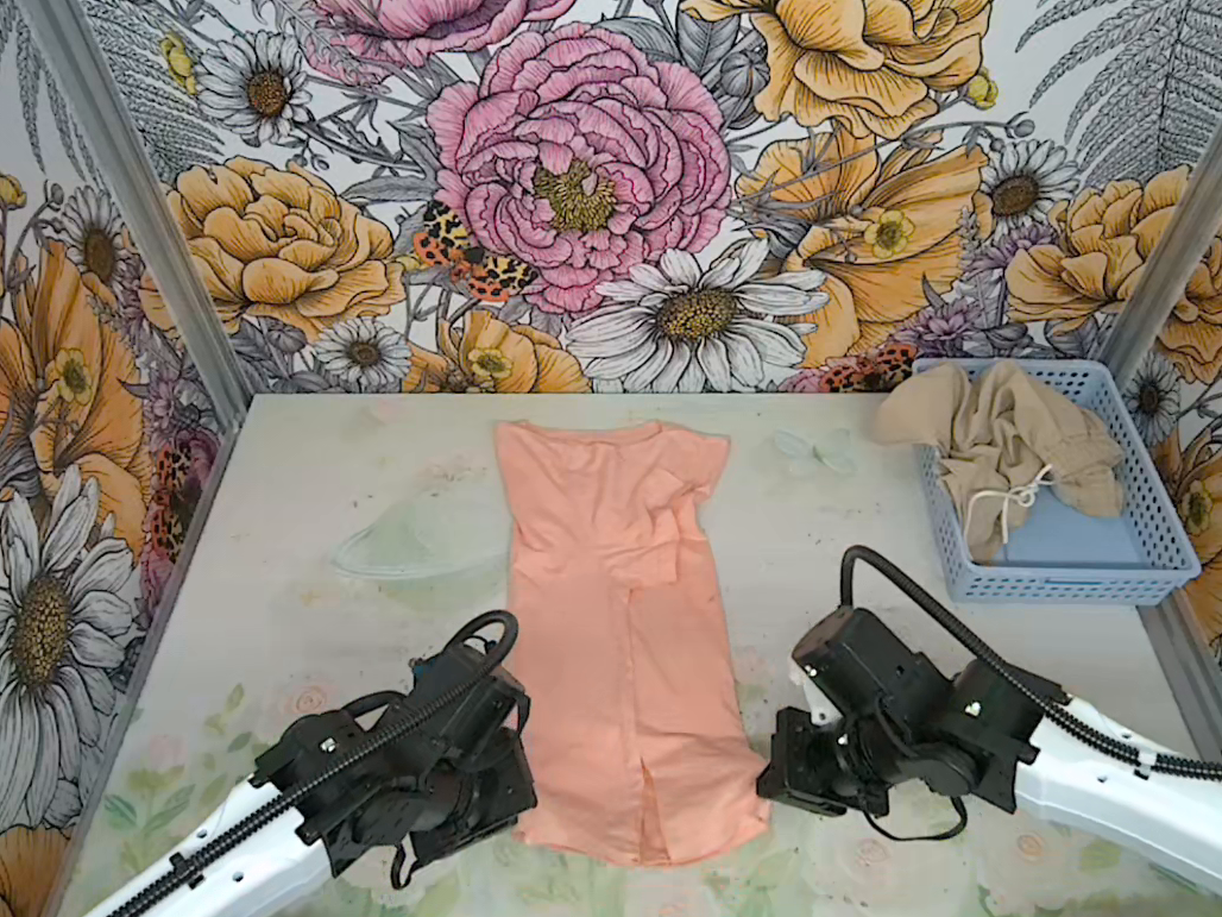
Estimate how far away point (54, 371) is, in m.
0.886
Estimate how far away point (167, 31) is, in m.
0.897
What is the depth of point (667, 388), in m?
1.277
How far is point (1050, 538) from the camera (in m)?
1.103
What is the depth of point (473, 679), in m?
0.583
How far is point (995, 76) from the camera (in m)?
0.945
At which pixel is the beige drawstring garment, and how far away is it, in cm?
(994, 437), 108.8 cm
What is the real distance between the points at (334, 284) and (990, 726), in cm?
92.3
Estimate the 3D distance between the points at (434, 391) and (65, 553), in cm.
49.9
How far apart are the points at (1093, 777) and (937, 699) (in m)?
0.120
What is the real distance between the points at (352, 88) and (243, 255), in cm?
27.5
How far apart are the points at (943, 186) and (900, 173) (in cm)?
5.6
